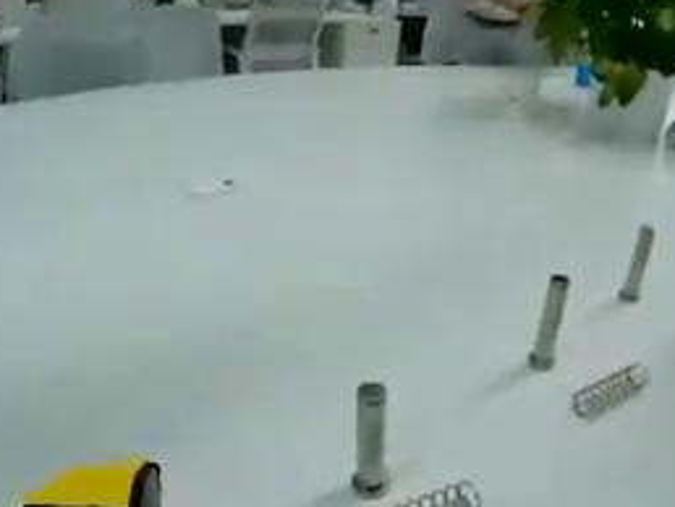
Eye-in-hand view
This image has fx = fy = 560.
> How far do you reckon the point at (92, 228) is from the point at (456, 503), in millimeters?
Around 375 mm
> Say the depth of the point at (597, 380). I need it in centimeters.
Around 28.9 cm
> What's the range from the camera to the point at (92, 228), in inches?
Around 17.9 in
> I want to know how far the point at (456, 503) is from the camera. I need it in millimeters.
Around 217 mm
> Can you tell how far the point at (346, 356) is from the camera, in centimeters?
Around 31.5 cm
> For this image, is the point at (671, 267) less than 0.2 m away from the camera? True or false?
False
